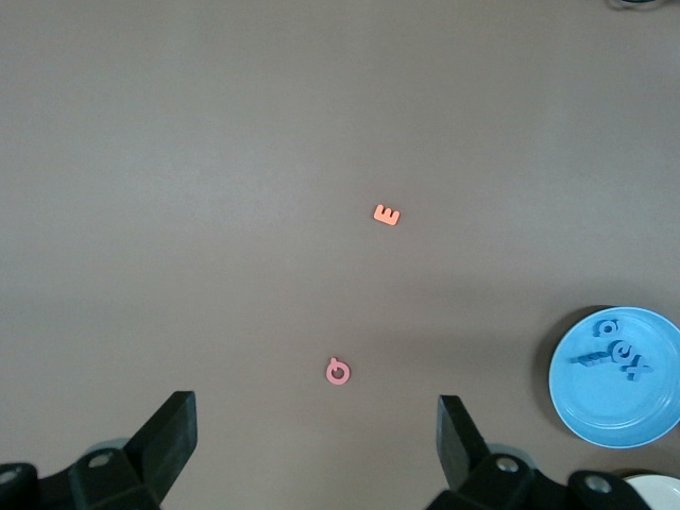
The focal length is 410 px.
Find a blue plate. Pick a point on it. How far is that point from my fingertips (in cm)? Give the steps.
Where the fingertips would meet: pixel (317, 415), depth ≈ 16.4 cm
Blue plate: pixel (609, 417), depth ≈ 58.0 cm
Forward = object depth − fingertip depth = 58.0 − 16.4 = 41.6 cm
Right of the fingertips ≈ 38.9 cm
Down from the fingertips ≈ 16.2 cm
Straight-line distance = √(forward² + right² + down²) = √(41.6² + 38.9² + 16.2²) = 59.2 cm
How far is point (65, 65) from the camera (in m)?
0.562
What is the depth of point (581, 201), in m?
0.564
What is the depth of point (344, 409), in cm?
59.0
